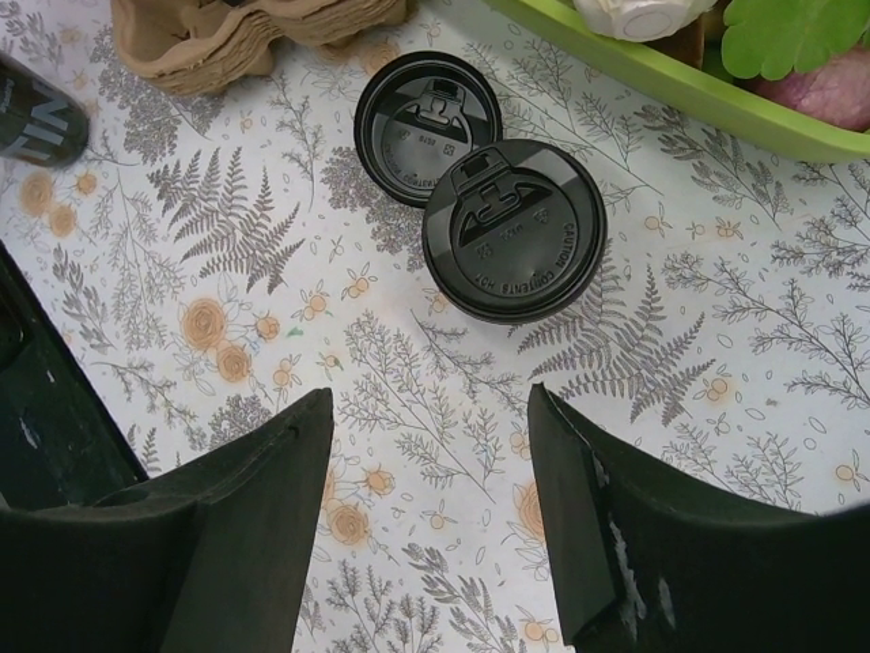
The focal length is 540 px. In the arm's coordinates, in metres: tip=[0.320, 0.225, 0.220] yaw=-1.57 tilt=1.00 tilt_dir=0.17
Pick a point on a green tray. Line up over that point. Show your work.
Green tray: at (793, 135)
Where the gripper would land: (517, 394)
Gap right in the picture ≈ 0.141 m
Gap up in the picture ≈ 0.122 m
Picture right, in the arm's axes = (cos(yaw), sin(yaw)) = (cos(-1.57), sin(-1.57)) = (0.001, -1.000)
Picture up, in the arm's axes = (-sin(yaw), cos(yaw)) = (1.000, 0.001)
Move = gap right × picture right + gap up × picture up = 0.141 × (0.001, -1.000) + 0.122 × (1.000, 0.001) = (0.122, -0.141) m
Goal = tip + move = (0.320, 0.225) + (0.122, -0.141) = (0.442, 0.084) m
Distance to move = √(0.122² + (-0.141)²) = 0.186 m
Lined up to begin with (within 0.02 m)? 0.186 ≥ 0.02, so no
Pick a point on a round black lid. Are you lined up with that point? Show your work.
Round black lid: at (427, 109)
Where the gripper would land: (517, 394)
Gap right in the picture ≈ -0.050 m
Gap up in the picture ≈ 0.182 m
Picture right, in the arm's axes = (cos(yaw), sin(yaw)) = (cos(-1.57), sin(-1.57)) = (0.001, -1.000)
Picture up, in the arm's axes = (-sin(yaw), cos(yaw)) = (1.000, 0.001)
Move = gap right × picture right + gap up × picture up = -0.050 × (0.001, -1.000) + 0.182 × (1.000, 0.001) = (0.182, 0.050) m
Goal = tip + move = (0.320, 0.225) + (0.182, 0.050) = (0.502, 0.275) m
Distance to move = √(0.182² + 0.050²) = 0.189 m
Lined up (within 0.02 m)? 0.189 ≥ 0.02, so no
